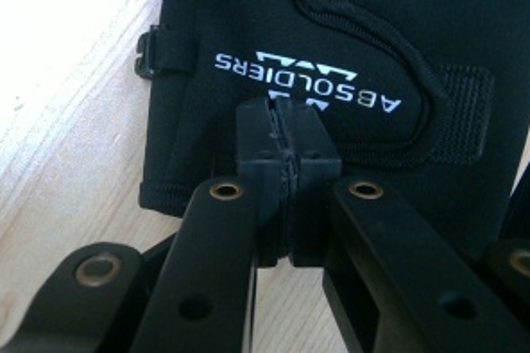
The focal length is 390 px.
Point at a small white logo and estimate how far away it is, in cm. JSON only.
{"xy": [290, 76], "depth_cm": 9.9}
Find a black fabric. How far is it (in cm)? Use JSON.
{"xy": [375, 20], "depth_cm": 9.8}
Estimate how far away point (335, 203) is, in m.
0.073
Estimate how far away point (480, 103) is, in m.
0.101
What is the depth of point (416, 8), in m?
0.101
